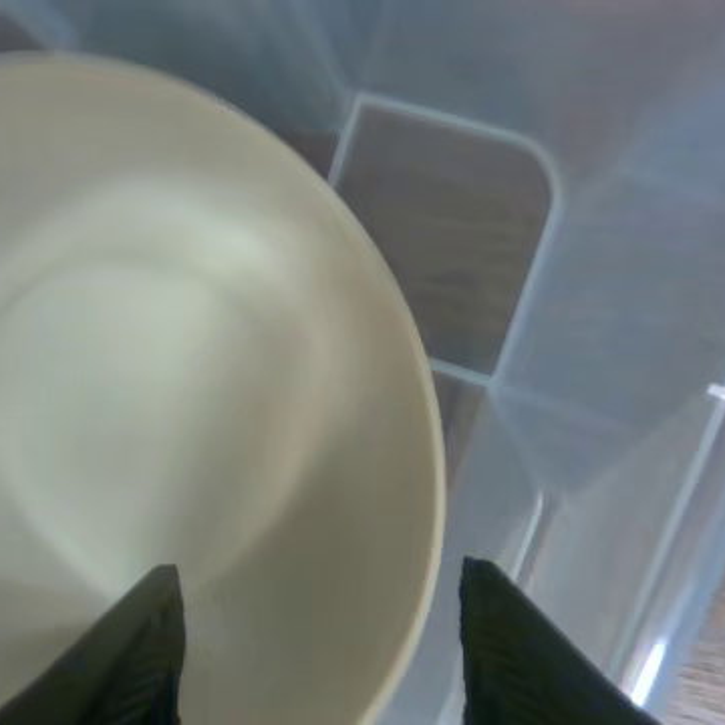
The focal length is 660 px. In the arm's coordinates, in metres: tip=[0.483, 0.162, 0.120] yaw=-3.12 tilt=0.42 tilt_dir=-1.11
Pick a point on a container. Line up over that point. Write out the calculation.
Container: pixel (609, 164)
Going straight down, the gripper lands at: (377, 446)
Error right in the image ≈ 0.070 m
Error up in the image ≈ 0.090 m
Image right, in the arm's axes = (cos(yaw), sin(yaw)) = (cos(-3.12), sin(-3.12)) = (-1.000, -0.022)
Image up, in the arm's axes = (-sin(yaw), cos(yaw)) = (0.022, -1.000)
Move = error right · image right + error up · image up = 0.070 · (-1.000, -0.022) + 0.090 · (0.022, -1.000) = (-0.068, -0.092) m
Target = tip + move = (0.483, 0.162) + (-0.068, -0.092) = (0.415, 0.070) m
Length of the move = √((-0.068)² + (-0.092)²) = 0.114 m
Lined up before moving (within 0.02 m)? 0.114 ≥ 0.02, so no
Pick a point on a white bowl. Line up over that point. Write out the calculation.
White bowl: pixel (67, 381)
Going straight down, the gripper lands at: (377, 446)
Error right in the image ≈ -0.104 m
Error up in the image ≈ 0.020 m
Image right, in the arm's axes = (cos(yaw), sin(yaw)) = (cos(-3.12), sin(-3.12)) = (-1.000, -0.022)
Image up, in the arm's axes = (-sin(yaw), cos(yaw)) = (0.022, -1.000)
Move = error right · image right + error up · image up = -0.104 · (-1.000, -0.022) + 0.020 · (0.022, -1.000) = (0.104, -0.018) m
Target = tip + move = (0.483, 0.162) + (0.104, -0.018) = (0.587, 0.144) m
Length of the move = √(0.104² + (-0.018)²) = 0.106 m
Lined up before moving (within 0.02 m)? 0.106 ≥ 0.02, so no
